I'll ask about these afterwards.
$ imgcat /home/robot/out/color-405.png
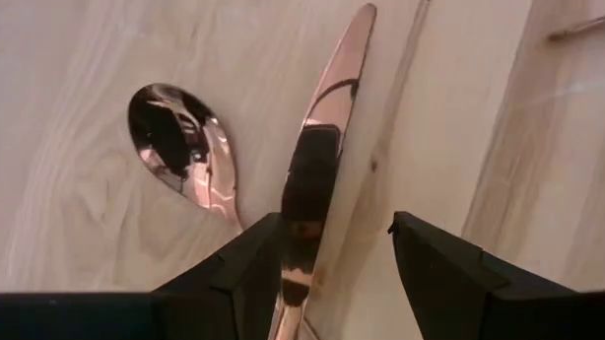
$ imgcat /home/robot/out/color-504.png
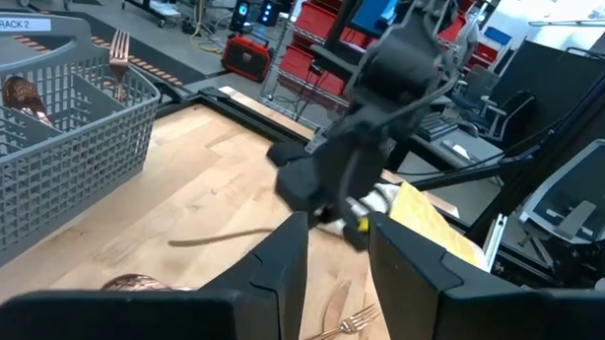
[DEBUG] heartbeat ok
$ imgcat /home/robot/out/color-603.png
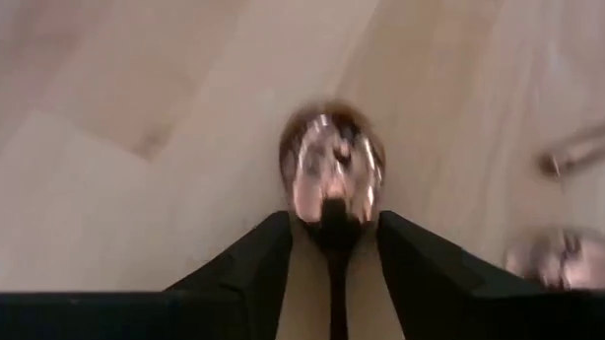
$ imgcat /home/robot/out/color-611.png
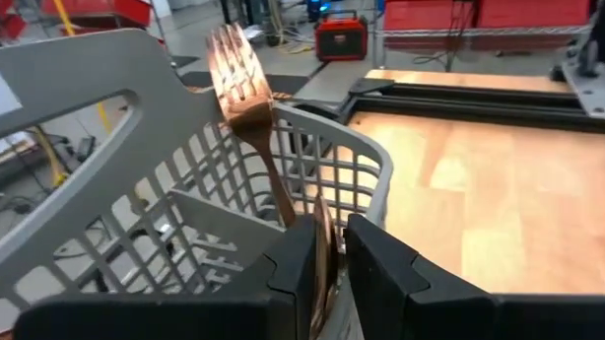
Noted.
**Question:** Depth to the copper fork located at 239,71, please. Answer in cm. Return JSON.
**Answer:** {"answer_cm": 16}

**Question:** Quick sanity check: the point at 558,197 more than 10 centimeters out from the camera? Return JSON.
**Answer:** {"answer": true}

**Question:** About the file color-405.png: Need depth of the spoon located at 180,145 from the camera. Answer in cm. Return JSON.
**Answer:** {"answer_cm": 13}

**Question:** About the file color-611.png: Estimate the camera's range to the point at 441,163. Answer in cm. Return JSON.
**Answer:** {"answer_cm": 31}

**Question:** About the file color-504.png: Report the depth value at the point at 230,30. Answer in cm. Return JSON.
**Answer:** {"answer_cm": 498}

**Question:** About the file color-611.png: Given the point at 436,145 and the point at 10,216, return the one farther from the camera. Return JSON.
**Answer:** {"answer": "point at 10,216"}

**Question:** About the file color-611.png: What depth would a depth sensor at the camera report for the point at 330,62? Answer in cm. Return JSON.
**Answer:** {"answer_cm": 295}

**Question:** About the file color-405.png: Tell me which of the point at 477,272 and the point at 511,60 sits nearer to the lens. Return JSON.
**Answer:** {"answer": "point at 477,272"}

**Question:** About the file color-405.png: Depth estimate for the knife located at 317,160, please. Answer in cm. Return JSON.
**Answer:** {"answer_cm": 13}

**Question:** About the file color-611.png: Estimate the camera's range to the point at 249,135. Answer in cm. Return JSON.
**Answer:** {"answer_cm": 16}

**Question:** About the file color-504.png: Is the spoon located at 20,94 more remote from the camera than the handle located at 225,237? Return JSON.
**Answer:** {"answer": false}

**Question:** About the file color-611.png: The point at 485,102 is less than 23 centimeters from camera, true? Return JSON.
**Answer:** {"answer": false}

